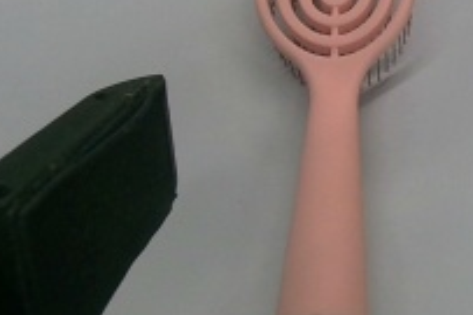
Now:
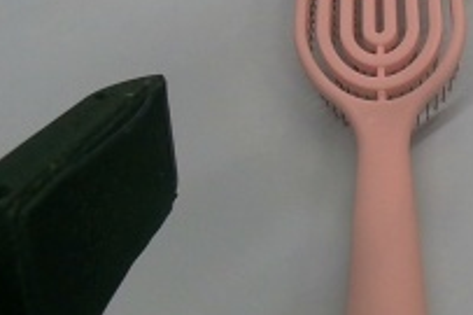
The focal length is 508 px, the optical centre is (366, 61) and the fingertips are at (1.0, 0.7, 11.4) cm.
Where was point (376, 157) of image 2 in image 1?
[325, 110]
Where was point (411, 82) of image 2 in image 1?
[362, 40]
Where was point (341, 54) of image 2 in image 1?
[299, 15]
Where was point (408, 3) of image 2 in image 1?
out of view
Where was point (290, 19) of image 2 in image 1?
out of view
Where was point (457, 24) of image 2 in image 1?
out of view
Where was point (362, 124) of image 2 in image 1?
[314, 79]
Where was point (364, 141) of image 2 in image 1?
[316, 94]
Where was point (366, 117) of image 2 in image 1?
[319, 72]
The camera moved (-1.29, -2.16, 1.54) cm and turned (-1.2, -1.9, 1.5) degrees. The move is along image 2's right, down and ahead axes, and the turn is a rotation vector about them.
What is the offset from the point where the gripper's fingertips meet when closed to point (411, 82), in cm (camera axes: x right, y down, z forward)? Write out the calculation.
In image 1: (362, 40)
Lens distortion: small
Corrected for the turn = (362, 40) rotated by (1.2, 1.9, -1.5) degrees = (378, 29)
Shift in y = 29 - 82 = -53 px
Pixels from centre = 29 - 61 = -32 px
Depth = (focal length * move down - pixels from centre * move ahead) / shift = (508 * (-2.16) - (-32) * 1.54) / (-53) = (-1097.28 - (-49.28)) / (-53) = -1048 / (-53) = 19.8 cm
Right of the camera = (x - centre x) * depth / focal length = (411 - 366) * 19.8 / 508 = 1.8 cm
Down from the camera = (y - centre y) * depth / focal length = (82 - 61) * 19.8 / 508 = 0.8 cm
From the fingertips = (right, down, depth) - fingertips = (1.8, 0.8, 19.8) - (1.0, 0.7, 11.4) = (0.8, 0.1, 8.4) cm
If I closed now, would that point be between the fingertips? no
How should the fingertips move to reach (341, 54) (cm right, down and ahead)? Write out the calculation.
In image 1: (299, 15)
Lens distortion: small
Corrected for the turn = (299, 15) rotated by (1.2, 1.9, -1.5) degrees = (315, 6)
Shift in y = 6 - 54 = -48 px
Pixels from centre = 6 - 61 = -55 px
Depth = (focal length * move down - pixels from centre * move ahead) / shift = (508 * (-2.16) - (-55) * 1.54) / (-48) = (-1097.28 - (-84.7)) / (-48) = -1012.58 / (-48) = 21.1 cm
Right of the camera = (x - centre x) * depth / focal length = (341 - 366) * 21.1 / 508 = -1.0 cm
Down from the camera = (y - centre y) * depth / focal length = (54 - 61) * 21.1 / 508 = -0.3 cm
From the fingertips = (right, down, depth) - fingertips = (-1.0, -0.3, 21.1) - (1.0, 0.7, 11.4) = (-2.0, -1.0, 9.7) cm
If I closed now, would that point be between the fingertips? no
